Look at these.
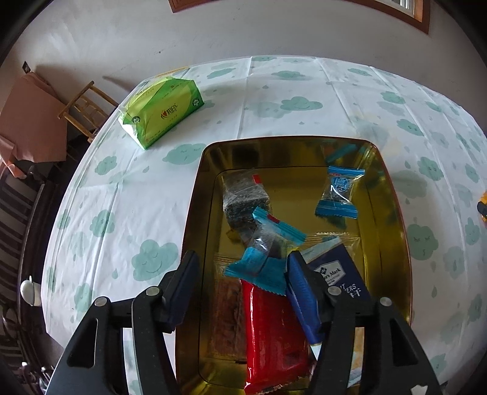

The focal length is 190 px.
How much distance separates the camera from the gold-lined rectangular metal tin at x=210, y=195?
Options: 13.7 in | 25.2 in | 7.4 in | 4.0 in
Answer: 7.4 in
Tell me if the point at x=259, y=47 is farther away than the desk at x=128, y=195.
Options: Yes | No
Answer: Yes
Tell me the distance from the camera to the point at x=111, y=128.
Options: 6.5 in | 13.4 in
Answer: 13.4 in
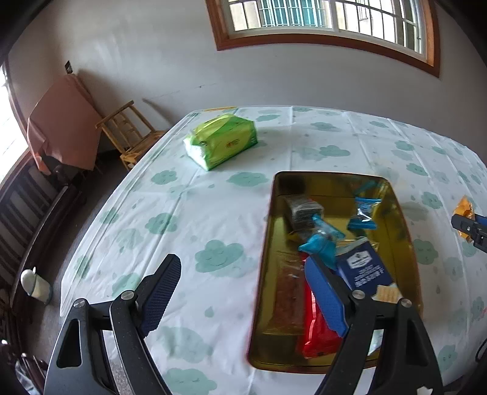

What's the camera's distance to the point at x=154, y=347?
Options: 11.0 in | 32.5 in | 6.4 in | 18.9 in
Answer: 6.4 in
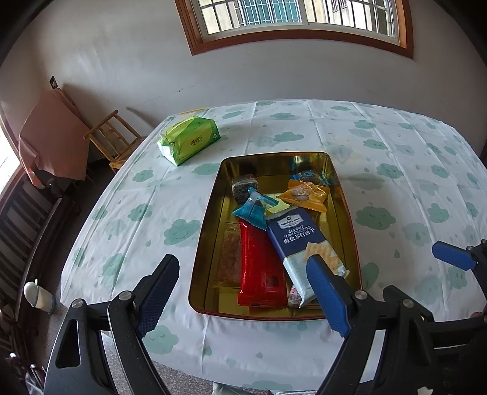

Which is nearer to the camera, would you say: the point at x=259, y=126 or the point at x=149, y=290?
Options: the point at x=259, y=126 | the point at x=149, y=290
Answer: the point at x=149, y=290
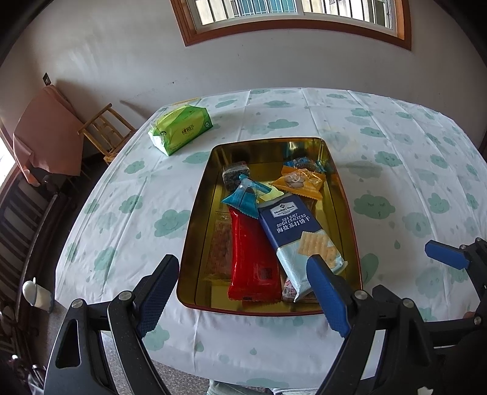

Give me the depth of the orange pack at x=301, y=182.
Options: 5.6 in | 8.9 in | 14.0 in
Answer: 8.9 in
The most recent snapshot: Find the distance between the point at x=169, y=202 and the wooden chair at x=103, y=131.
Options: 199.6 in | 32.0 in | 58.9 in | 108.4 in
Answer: 58.9 in
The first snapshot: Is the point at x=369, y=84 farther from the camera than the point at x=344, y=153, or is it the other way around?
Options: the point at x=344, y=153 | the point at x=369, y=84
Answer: the point at x=369, y=84
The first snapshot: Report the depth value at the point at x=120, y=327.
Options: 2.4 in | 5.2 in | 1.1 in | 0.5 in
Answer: 2.4 in
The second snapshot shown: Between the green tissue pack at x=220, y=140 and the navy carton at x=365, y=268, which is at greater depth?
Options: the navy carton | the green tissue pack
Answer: the green tissue pack
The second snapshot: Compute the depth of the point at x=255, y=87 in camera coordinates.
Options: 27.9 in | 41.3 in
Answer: 41.3 in
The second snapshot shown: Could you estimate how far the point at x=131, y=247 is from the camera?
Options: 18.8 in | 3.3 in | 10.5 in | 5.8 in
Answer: 10.5 in
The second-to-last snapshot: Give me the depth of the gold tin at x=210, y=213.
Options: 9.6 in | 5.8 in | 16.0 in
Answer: 9.6 in
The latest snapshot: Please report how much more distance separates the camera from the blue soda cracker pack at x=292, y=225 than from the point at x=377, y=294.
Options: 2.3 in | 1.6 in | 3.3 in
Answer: 3.3 in
